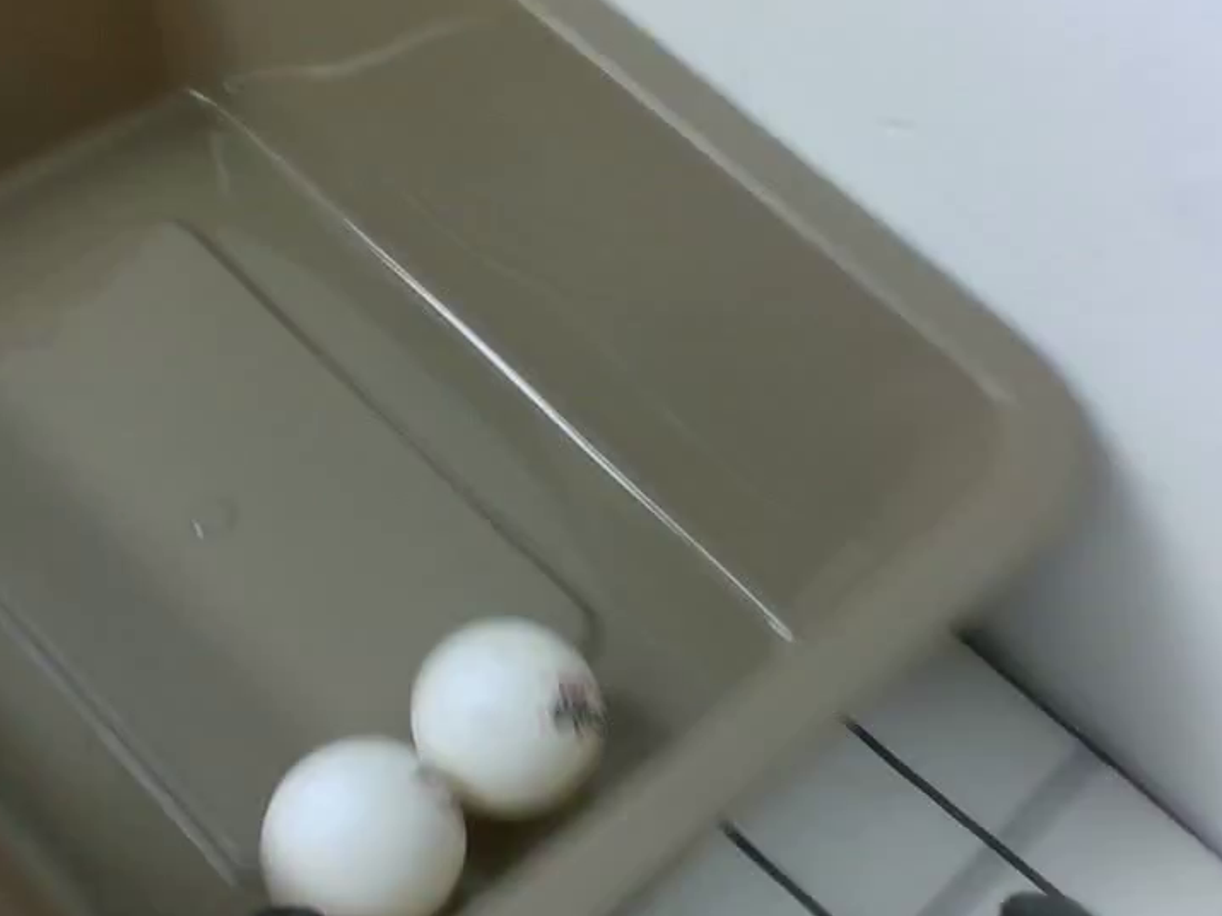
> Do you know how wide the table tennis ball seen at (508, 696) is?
Just about 1.6 inches.
